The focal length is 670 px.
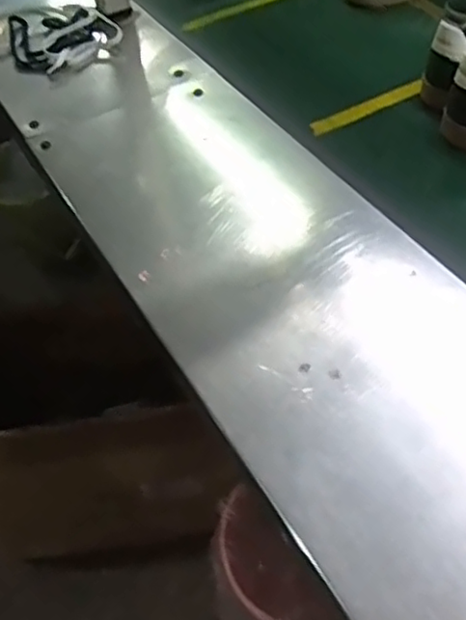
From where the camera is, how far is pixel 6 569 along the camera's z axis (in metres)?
1.132

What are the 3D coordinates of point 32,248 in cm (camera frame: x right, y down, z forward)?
(-47.6, -14.6, 162.5)

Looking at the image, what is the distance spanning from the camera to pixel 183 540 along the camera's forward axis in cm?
110.3

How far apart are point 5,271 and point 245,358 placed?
1.208 m

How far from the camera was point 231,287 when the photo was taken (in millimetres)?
649

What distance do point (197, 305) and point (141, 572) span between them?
2.144 ft

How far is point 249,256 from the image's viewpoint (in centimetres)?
66.2

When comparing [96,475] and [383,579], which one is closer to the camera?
[383,579]

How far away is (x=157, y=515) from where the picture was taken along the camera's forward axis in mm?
1067

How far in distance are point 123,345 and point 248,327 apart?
2.575 ft

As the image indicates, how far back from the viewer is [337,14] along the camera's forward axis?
1125 mm

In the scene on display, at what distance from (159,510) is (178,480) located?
68 mm

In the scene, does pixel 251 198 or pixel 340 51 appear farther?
pixel 340 51

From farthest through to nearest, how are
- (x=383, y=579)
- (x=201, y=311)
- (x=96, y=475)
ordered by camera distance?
1. (x=96, y=475)
2. (x=201, y=311)
3. (x=383, y=579)

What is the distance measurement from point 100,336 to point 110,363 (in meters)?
0.069

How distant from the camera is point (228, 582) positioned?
0.903 m

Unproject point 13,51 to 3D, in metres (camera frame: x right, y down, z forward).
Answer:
(-0.319, -0.376, 1.003)

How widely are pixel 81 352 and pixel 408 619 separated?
0.994 m

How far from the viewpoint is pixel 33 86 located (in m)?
0.993

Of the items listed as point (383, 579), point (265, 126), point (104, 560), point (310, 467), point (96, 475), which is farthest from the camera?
point (104, 560)

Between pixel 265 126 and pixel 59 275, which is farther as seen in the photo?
pixel 59 275

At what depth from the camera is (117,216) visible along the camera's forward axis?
0.788m

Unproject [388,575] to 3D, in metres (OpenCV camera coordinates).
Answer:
(0.105, 0.180, 0.446)
